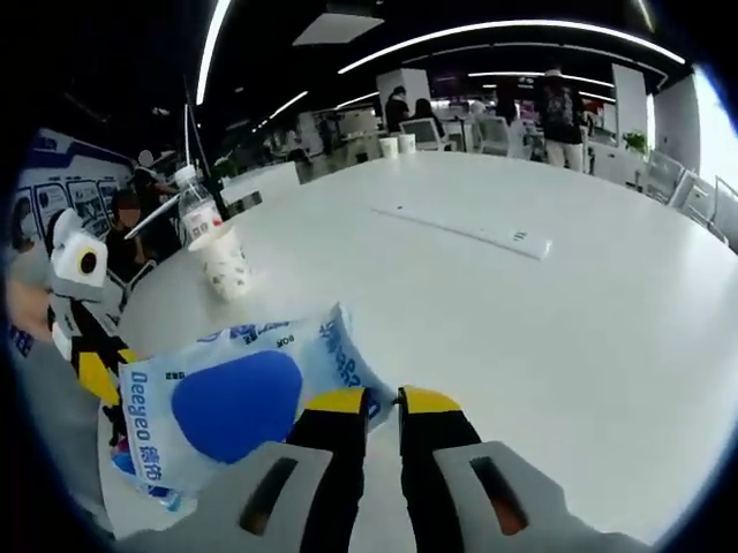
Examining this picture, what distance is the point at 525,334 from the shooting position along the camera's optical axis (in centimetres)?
15.7

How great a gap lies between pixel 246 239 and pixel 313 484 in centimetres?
49.0

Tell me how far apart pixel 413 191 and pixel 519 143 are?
254.9cm

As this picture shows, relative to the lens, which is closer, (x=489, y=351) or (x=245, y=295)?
(x=489, y=351)

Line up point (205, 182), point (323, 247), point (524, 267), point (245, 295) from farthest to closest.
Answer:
1. point (205, 182)
2. point (323, 247)
3. point (245, 295)
4. point (524, 267)

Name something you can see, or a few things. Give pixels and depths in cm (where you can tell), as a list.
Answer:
- clear water bottle (200, 214)
- white-and-blue wipes packet (236, 403): 12.6 cm
- flat grey strip (462, 229): 29.7 cm
- dark blue packet (122, 452)

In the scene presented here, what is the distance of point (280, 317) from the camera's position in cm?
22.1

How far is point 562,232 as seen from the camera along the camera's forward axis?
10.17 inches

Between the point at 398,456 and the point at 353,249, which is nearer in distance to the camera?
the point at 398,456

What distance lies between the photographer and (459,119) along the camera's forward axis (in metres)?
2.71

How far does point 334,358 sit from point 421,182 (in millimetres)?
462

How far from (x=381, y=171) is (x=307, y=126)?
500.0 cm

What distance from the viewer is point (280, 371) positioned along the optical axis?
0.15 metres

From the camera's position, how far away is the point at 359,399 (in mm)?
89

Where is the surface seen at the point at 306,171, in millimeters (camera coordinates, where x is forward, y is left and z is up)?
(4646, 1591, 2332)

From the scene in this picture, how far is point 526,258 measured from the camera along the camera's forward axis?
22.9 centimetres

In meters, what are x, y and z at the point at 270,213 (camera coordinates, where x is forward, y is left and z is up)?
(0.549, 0.276, 0.167)

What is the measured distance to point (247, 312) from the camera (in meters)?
0.24
